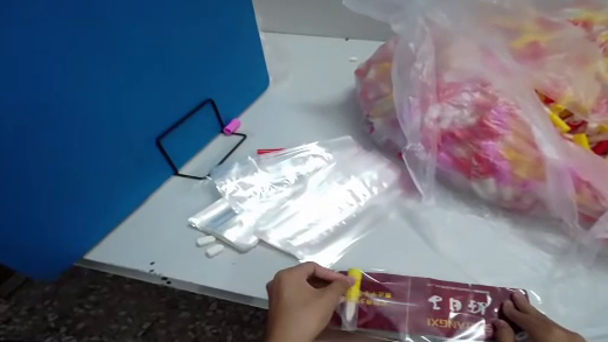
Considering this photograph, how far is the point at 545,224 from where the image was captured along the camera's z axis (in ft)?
1.455

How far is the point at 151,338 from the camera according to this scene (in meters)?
0.961

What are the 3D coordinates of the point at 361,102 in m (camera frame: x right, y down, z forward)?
(0.099, -0.153, 0.650)

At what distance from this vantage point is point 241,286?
41.3 cm

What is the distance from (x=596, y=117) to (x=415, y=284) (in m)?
0.406

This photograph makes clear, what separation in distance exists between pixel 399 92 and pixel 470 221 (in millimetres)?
244

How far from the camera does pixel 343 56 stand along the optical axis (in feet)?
3.018

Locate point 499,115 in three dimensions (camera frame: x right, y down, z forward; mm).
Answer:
(242, -90, 451)

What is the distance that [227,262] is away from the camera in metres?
0.435

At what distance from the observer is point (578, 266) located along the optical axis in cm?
37.5

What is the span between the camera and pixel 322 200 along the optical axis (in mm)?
492

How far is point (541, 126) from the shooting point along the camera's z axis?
0.427 m

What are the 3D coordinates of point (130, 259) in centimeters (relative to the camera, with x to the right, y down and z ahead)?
(-21.0, 14.4, 44.9)

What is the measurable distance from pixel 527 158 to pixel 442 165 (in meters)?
0.101

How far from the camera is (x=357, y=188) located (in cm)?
51.2

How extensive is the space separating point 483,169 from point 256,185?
0.296m

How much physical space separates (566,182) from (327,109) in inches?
18.42

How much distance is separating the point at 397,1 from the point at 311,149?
10.91 inches
